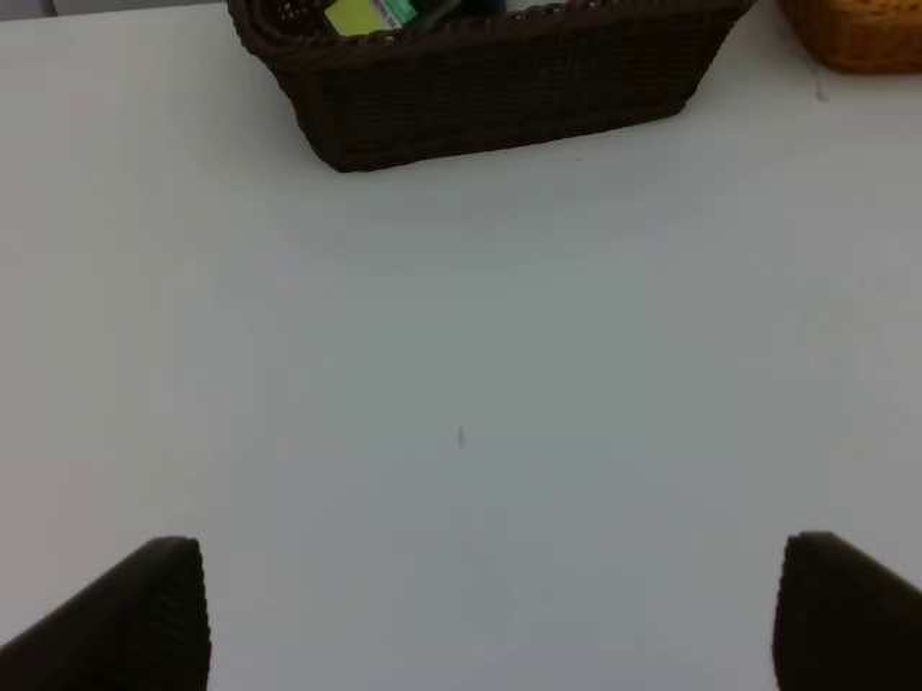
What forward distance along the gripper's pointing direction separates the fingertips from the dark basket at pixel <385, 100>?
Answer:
39.1 cm
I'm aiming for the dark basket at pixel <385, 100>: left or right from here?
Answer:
left
